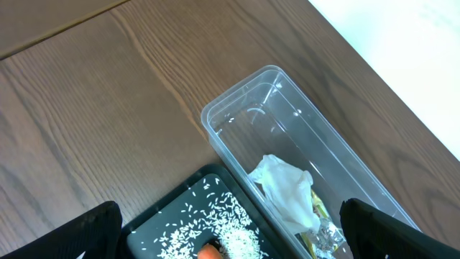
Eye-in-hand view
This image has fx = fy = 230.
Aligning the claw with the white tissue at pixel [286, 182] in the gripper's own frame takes 8.5 centimetres to the right and 15.7 centimetres down.
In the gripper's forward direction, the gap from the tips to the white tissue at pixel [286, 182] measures 21.4 centimetres.
